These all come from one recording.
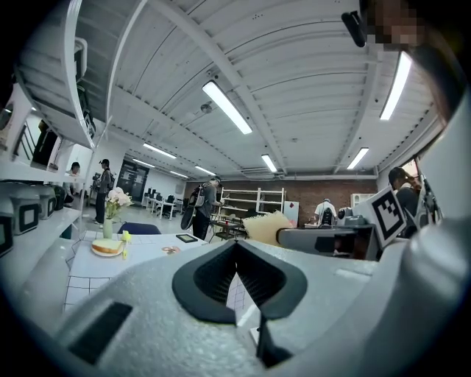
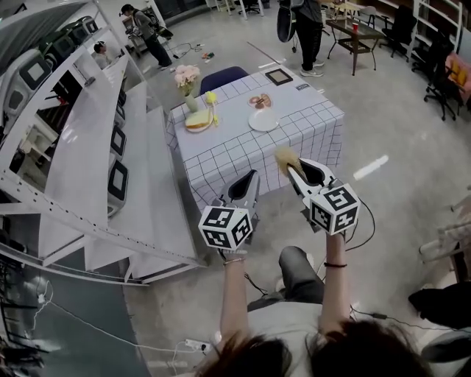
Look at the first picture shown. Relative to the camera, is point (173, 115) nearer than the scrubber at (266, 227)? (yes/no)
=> no
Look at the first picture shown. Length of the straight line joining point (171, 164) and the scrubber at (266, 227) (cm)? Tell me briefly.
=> Best guess: 562 cm.
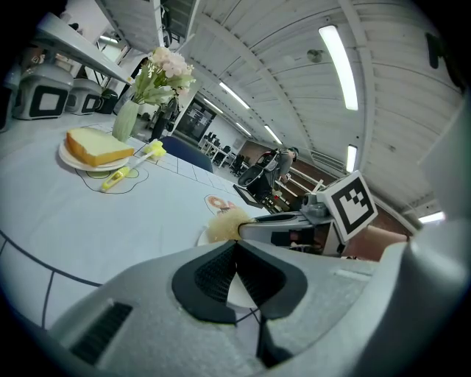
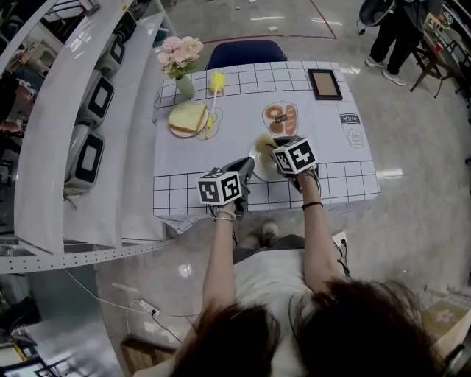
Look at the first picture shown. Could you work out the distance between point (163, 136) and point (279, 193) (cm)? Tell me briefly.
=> Roughly 472 cm in a straight line.
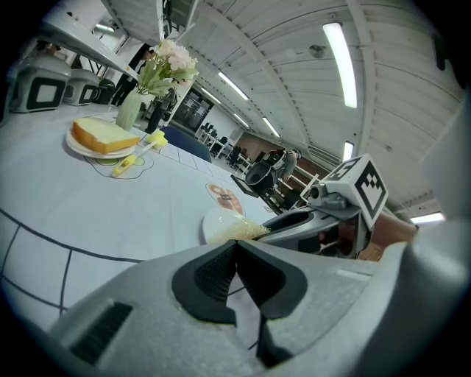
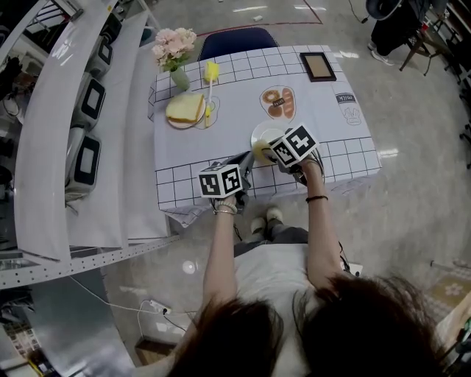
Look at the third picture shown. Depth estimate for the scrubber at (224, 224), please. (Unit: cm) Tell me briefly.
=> The depth is 18 cm.
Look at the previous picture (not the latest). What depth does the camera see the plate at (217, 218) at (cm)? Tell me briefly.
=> Maybe 21 cm.
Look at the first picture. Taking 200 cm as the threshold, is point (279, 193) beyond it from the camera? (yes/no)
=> yes
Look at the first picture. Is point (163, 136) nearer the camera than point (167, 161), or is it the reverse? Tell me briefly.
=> That would be point (163, 136).
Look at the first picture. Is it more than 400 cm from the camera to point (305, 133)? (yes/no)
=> no
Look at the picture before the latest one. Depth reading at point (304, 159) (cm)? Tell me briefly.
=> Close to 401 cm.
